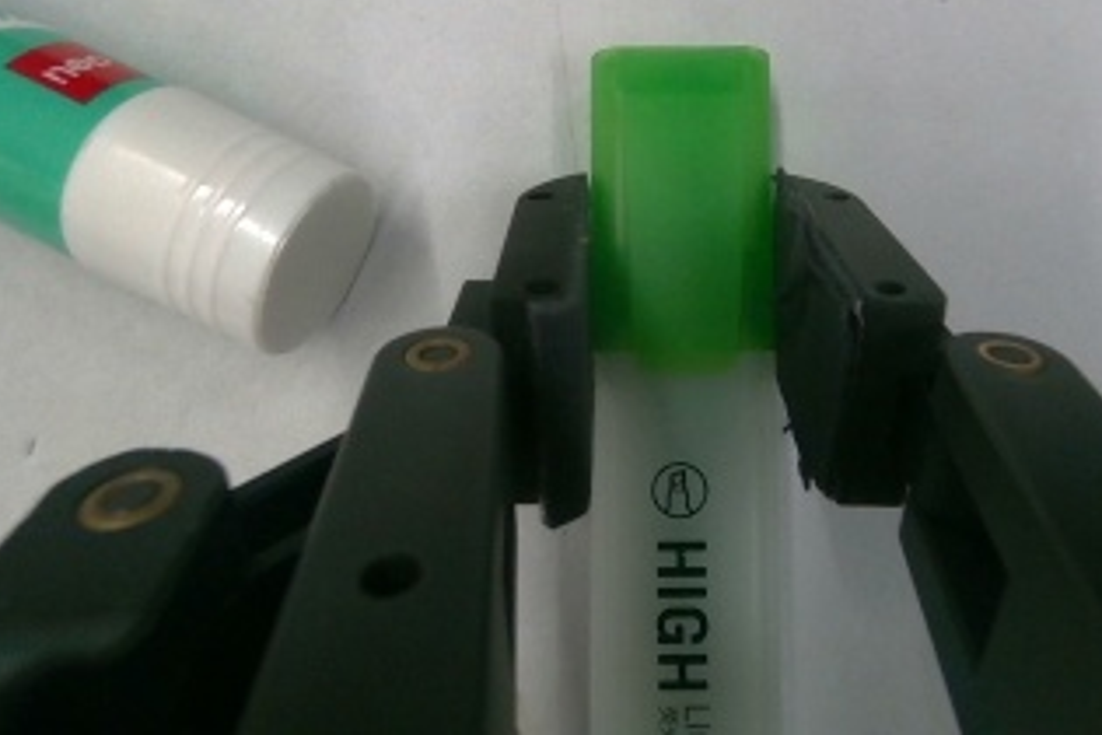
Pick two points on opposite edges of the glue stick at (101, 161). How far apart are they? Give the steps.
Physical size ≈ 2.3 cm
Opposite edges: (61, 251), (141, 75)
Size in pixels = √((141 − 61)² + (251 − 75)²) = 193 px
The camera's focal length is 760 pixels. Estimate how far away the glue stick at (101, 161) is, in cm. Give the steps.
Depth = focal length × physical size / size in pixels = 760 × 2.3 / 193 = 9.1 cm
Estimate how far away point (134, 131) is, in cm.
8.6
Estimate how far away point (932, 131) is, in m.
0.108
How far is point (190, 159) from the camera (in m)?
0.086
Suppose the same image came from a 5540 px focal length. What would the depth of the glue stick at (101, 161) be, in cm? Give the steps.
Depth = focal length × physical size / size in pixels = 5540 × 2.3 / 193 = 66.0 cm
